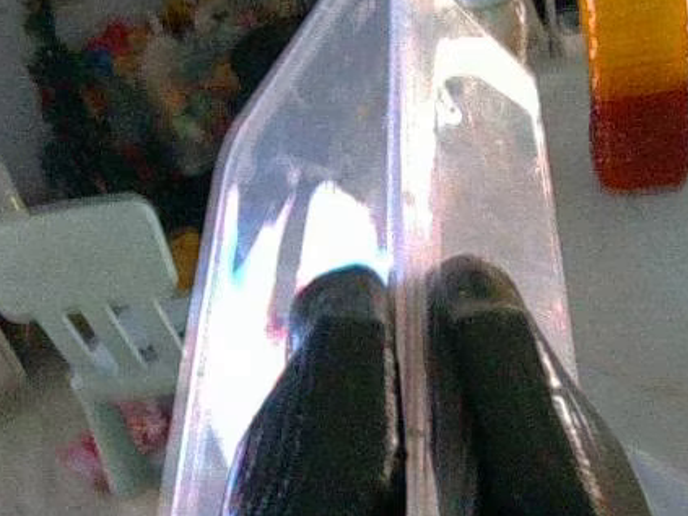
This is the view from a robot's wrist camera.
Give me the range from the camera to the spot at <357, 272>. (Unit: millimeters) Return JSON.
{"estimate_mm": 87}
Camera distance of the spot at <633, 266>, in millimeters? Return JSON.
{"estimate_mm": 319}
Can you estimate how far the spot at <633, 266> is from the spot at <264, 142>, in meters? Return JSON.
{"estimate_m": 0.209}
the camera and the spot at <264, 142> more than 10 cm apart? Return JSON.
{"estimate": true}
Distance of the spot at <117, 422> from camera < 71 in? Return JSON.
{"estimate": true}
